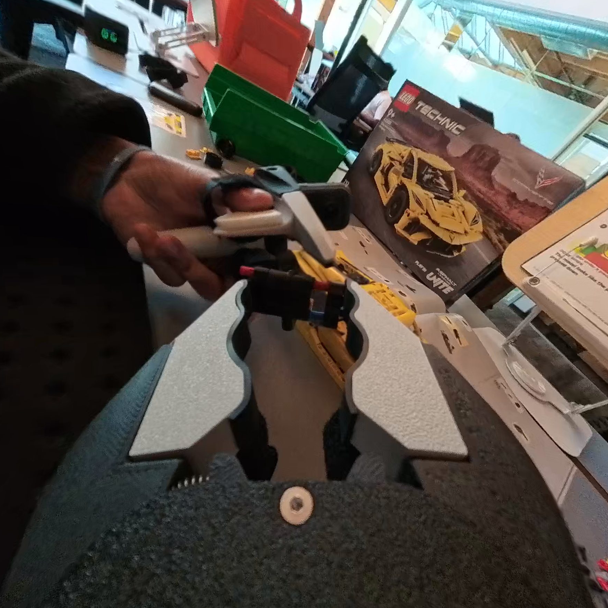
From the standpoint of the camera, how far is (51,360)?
15.5cm

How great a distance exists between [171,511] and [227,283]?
0.18m

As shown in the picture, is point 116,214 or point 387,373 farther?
point 116,214

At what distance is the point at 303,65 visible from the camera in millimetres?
3754

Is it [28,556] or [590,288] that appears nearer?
[28,556]

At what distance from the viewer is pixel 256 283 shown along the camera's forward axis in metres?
0.14

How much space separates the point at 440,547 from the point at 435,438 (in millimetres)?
23

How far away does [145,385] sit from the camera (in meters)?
0.08

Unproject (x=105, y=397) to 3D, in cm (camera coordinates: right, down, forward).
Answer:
(-11.2, 5.3, 15.6)

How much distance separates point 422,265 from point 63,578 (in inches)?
24.18

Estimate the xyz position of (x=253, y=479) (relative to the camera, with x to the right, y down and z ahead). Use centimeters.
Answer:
(-3.3, 11.6, 17.9)

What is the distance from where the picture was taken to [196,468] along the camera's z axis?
0.205ft

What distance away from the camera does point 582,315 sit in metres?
0.37

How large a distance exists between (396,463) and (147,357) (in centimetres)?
17.8

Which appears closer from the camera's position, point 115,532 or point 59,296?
point 115,532

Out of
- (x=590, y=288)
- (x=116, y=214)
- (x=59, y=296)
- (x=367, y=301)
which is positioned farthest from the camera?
(x=590, y=288)

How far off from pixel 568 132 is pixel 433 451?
4.67m

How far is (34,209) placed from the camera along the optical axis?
23.6cm

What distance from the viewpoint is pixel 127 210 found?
216mm

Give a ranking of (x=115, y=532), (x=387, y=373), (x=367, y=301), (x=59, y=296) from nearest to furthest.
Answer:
(x=115, y=532) < (x=387, y=373) < (x=367, y=301) < (x=59, y=296)

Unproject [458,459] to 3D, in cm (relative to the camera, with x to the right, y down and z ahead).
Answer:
(3.4, 3.4, 6.0)

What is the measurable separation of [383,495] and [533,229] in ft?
1.77

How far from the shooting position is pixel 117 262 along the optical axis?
23.0 cm
